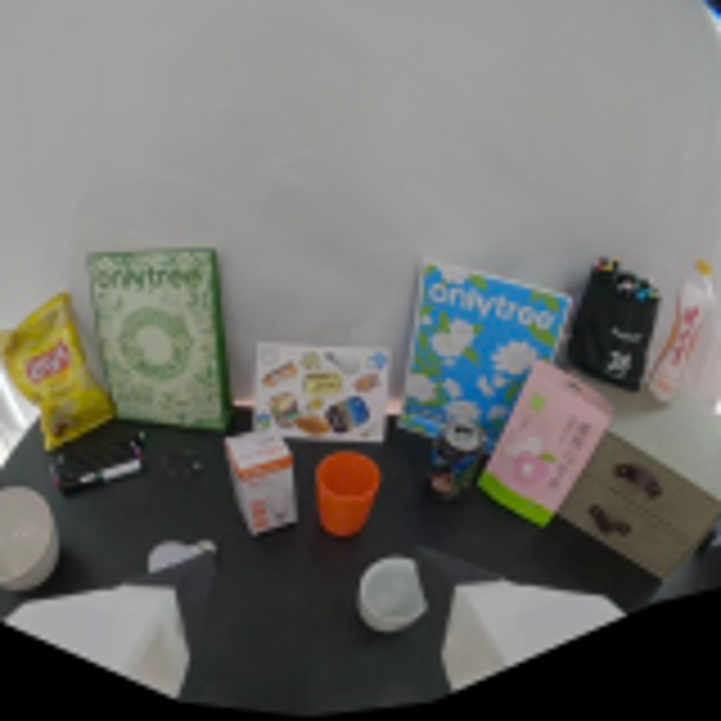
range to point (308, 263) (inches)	20.7
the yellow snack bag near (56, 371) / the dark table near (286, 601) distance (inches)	19.2
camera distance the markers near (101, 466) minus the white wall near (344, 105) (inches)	2.8
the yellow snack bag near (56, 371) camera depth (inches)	19.2
